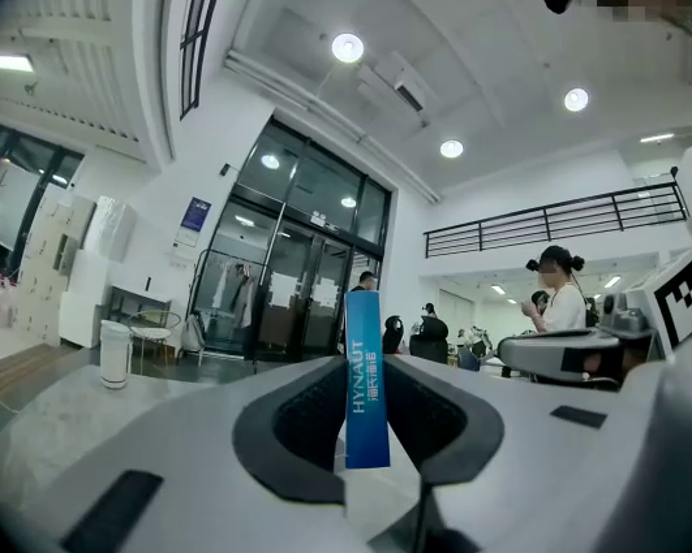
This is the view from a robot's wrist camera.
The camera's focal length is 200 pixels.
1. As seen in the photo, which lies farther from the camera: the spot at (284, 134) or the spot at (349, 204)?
spot at (349, 204)
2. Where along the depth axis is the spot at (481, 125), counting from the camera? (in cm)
311
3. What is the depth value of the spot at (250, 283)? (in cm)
250
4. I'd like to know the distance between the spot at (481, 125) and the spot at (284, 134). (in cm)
437
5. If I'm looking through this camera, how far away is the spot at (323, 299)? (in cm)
369
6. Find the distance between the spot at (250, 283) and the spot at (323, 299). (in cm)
150
